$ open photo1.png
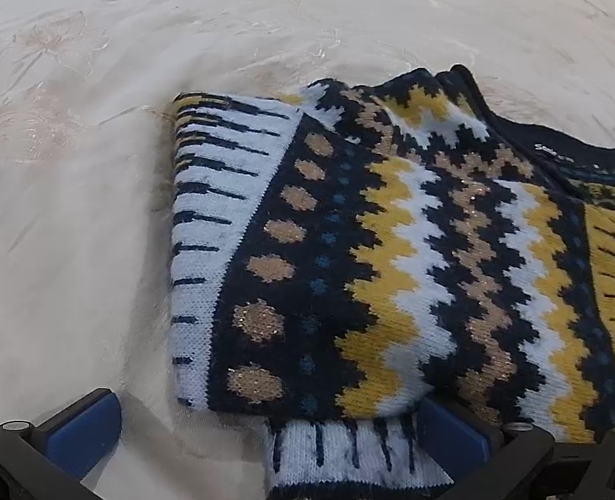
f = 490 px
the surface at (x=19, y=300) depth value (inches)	5.5
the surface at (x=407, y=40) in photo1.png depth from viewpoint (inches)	12.7
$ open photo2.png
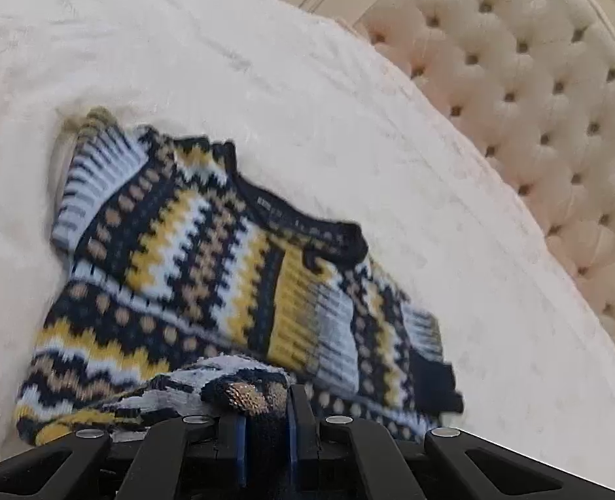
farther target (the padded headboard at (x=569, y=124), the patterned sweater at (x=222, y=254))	padded headboard
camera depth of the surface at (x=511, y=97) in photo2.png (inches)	48.1
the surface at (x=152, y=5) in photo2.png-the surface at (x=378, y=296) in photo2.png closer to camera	surface at (x=378, y=296) in photo2.png
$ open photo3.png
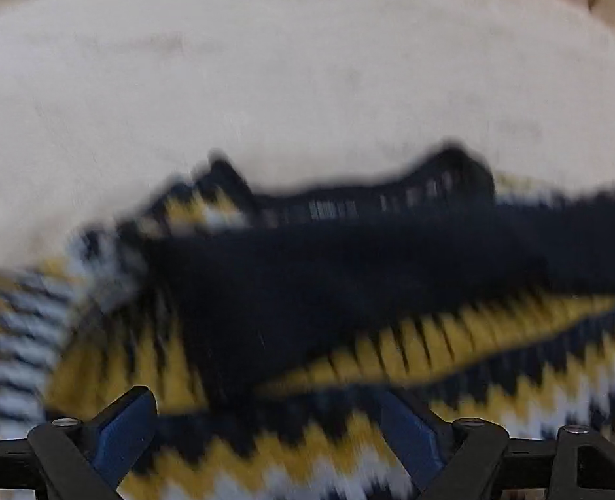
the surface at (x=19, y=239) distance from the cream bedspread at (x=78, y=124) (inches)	5.1
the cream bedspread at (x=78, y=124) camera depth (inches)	13.1
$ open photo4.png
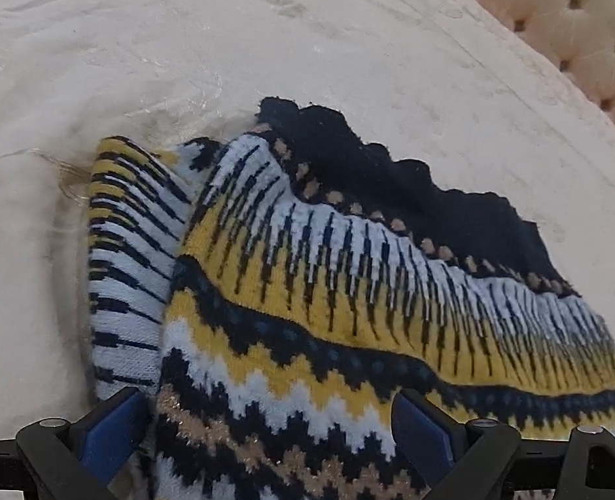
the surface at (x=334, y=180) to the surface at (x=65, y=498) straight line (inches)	8.5
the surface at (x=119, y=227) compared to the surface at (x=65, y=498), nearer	surface at (x=65, y=498)
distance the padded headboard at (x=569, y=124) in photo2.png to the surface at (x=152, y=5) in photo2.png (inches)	43.5
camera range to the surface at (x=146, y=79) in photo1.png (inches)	9.1
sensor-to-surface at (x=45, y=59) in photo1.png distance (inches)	9.0
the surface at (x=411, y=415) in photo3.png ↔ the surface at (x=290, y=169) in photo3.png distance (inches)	9.1
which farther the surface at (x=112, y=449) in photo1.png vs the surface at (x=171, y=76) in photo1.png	surface at (x=171, y=76) in photo1.png
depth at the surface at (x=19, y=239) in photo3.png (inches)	9.5
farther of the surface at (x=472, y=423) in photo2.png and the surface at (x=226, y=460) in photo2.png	surface at (x=472, y=423) in photo2.png
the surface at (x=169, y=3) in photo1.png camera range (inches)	11.6
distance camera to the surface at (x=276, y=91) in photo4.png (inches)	13.6
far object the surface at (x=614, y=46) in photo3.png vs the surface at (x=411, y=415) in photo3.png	surface at (x=614, y=46) in photo3.png
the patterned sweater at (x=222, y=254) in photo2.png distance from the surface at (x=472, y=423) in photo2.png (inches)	12.3
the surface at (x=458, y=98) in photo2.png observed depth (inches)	50.6
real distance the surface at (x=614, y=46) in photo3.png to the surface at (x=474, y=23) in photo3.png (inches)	13.2
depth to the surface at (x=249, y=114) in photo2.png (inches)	22.3
